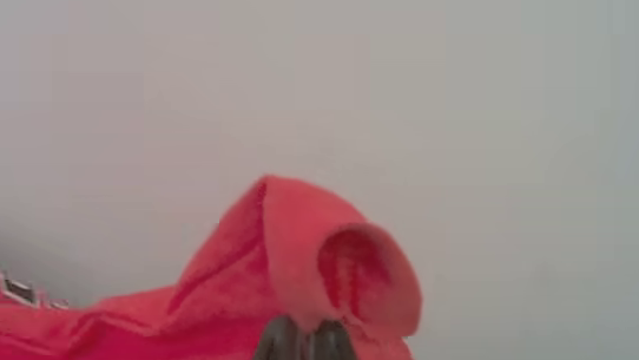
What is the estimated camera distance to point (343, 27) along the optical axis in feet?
0.928

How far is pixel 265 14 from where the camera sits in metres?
0.289

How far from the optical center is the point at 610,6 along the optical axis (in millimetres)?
248

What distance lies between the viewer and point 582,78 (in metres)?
0.269

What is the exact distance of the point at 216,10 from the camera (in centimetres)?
29.7

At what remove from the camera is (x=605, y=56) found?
0.853ft

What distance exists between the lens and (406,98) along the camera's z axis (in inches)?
11.73
